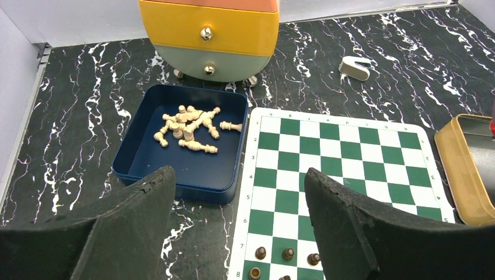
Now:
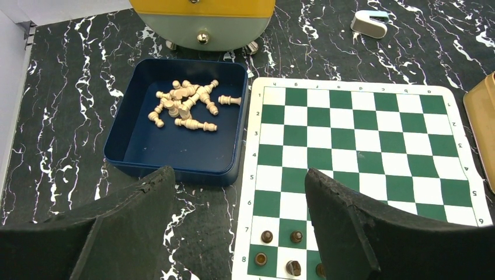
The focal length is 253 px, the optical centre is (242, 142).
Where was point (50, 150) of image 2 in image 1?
[55, 162]
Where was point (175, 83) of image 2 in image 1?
[181, 107]
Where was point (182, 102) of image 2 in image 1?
[186, 125]
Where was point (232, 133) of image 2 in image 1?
[232, 156]
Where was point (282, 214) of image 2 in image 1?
[275, 232]
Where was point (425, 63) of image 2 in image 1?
[402, 104]
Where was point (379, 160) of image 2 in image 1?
[363, 186]
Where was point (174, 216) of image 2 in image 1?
[173, 230]
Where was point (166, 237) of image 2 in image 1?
[164, 250]
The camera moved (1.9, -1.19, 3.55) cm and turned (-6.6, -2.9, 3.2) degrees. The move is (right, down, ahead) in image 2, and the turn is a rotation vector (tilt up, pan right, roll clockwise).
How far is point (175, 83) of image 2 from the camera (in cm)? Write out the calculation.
Match in image 1: (181, 107)
Lens distortion: small
Without the rotation = (181, 107) rotated by (6.6, 2.9, -3.2) degrees = (191, 80)
Parallax in x = 191 - 175 = 16 px
Pixels from centre = 191 - 242 = -51 px
Depth = (focal length * move right - pixels from centre * move ahead) / parallax = (253 * 1.9 - (-51) * 3.55) / 16 = (480.7 - (-181.05)) / 16 = 661.75 / 16 = 41.4 cm
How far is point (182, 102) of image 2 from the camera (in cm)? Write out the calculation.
Match in image 1: (186, 125)
Lens distortion: small
Without the rotation = (186, 125) rotated by (6.6, 2.9, -3.2) degrees = (197, 99)
Parallax in x = 197 - 182 = 15 px
Pixels from centre = 197 - 242 = -45 px
Depth = (focal length * move right - pixels from centre * move ahead) / parallax = (253 * 1.9 - (-45) * 3.55) / 15 = (480.7 - (-159.75)) / 15 = 640.45 / 15 = 42.7 cm
